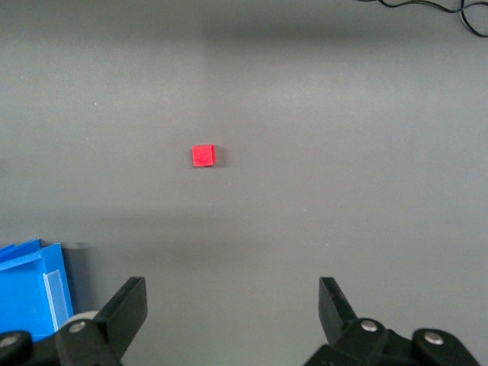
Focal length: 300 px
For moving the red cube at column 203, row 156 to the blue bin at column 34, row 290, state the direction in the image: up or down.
down

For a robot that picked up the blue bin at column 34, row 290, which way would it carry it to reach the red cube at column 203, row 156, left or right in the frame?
right

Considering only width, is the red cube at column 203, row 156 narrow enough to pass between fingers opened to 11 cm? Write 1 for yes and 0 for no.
1

